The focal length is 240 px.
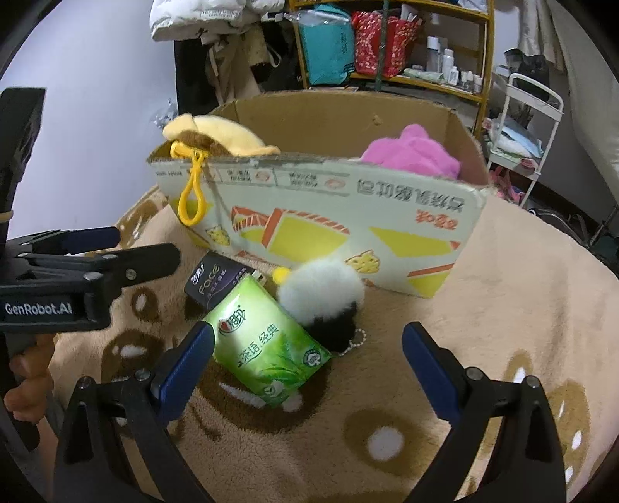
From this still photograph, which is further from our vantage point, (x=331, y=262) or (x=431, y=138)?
(x=431, y=138)

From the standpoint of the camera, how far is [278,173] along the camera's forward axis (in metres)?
0.126

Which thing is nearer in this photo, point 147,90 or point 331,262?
point 331,262

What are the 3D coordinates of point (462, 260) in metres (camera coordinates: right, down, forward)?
(0.149, 0.004, 0.196)

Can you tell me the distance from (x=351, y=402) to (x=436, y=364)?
0.310 feet

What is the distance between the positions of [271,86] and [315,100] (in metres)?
0.875

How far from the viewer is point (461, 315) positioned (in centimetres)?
16.6

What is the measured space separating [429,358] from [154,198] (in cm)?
41.5

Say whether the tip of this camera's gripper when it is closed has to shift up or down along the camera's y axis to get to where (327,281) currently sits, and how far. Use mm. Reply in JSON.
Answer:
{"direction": "up", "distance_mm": 21}

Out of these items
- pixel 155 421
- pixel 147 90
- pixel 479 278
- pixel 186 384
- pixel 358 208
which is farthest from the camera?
pixel 147 90

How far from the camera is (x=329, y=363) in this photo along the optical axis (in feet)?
0.527

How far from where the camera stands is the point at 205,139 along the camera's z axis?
141 millimetres

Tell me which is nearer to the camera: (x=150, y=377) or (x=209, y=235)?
(x=150, y=377)

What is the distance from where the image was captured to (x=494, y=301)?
16.7 cm

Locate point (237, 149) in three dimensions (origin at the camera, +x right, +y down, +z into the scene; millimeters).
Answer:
(-56, -84, 169)

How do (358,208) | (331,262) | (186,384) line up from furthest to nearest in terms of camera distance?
1. (331,262)
2. (358,208)
3. (186,384)

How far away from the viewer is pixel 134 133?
75.6cm

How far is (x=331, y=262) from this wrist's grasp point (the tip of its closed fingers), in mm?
44

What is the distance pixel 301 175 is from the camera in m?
0.123

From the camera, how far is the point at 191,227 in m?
0.209

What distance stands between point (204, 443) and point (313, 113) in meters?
0.323

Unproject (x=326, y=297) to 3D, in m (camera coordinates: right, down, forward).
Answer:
(0.011, 0.025, 0.142)

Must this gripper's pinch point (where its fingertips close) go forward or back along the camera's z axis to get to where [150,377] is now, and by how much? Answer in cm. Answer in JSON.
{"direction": "back", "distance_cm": 6.7}

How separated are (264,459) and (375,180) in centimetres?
19.3

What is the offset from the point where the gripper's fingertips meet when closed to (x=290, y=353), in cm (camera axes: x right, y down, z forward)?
(-1.2, 2.2, 0.6)

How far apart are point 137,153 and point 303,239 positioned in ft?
3.697

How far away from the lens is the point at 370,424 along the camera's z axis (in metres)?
0.132
